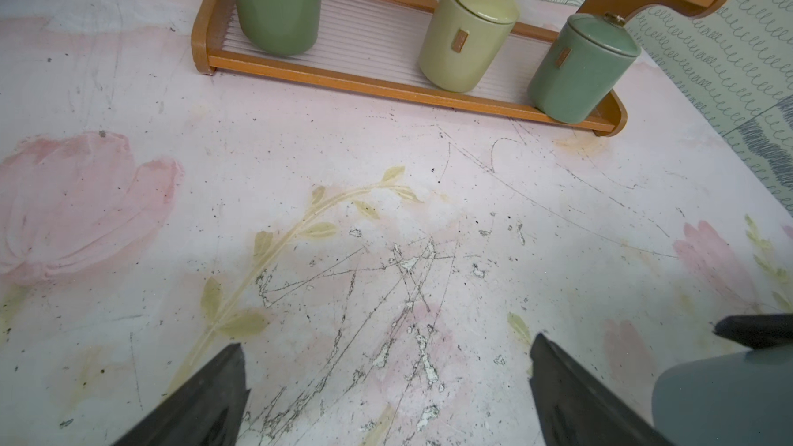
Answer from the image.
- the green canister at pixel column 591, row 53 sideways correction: 0.20m to the right
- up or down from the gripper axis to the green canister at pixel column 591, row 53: up
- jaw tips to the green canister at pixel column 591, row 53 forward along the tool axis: 0.26m
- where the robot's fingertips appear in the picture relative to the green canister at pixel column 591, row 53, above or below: below
